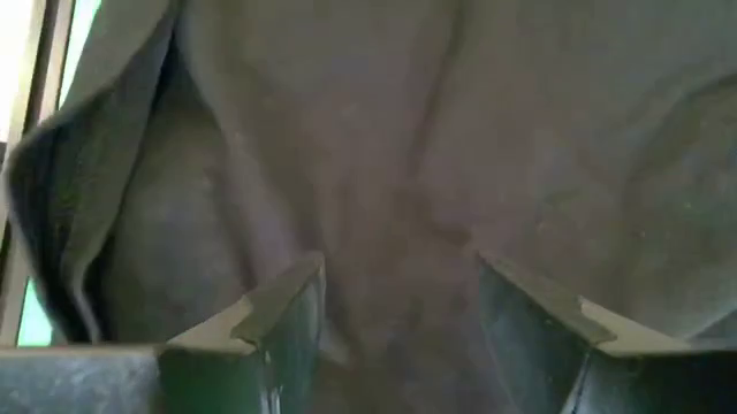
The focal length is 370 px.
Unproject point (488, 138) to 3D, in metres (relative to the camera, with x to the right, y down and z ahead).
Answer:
(0.049, -0.029, 0.152)

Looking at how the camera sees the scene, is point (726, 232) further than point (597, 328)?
Yes

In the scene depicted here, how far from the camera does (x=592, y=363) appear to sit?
0.199 ft

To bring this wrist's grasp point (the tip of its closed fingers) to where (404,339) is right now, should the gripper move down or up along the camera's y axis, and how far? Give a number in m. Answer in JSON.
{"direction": "down", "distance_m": 0.029}

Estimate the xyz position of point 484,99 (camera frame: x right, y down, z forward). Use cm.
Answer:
(4.9, -4.6, 15.7)

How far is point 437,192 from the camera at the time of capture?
0.147 metres

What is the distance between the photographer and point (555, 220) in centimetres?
14.4

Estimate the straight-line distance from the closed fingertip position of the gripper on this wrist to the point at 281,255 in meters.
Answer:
0.054

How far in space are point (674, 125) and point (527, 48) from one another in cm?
6.6

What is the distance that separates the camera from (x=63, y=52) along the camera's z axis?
0.569 ft

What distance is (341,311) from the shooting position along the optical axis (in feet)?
0.442

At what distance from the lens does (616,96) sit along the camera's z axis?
153mm

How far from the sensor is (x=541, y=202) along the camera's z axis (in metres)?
0.145

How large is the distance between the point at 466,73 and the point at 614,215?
0.082 metres

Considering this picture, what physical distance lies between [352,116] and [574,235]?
10.0 cm

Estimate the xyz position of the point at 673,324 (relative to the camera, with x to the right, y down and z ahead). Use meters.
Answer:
(0.106, 0.041, 0.128)

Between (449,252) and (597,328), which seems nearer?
(597,328)

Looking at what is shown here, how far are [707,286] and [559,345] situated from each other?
10.3cm

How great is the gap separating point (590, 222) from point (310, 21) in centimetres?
14.2

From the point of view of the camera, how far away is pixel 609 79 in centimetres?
15.4

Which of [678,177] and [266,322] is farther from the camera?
[678,177]

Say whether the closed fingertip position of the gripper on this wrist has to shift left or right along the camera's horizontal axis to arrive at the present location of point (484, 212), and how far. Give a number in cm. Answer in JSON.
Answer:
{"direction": "right", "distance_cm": 3.5}

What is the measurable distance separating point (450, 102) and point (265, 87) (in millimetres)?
81

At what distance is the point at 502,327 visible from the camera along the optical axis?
0.300 ft

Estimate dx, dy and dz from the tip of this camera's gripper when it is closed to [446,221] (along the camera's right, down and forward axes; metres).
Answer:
(0.020, -0.013, 0.037)
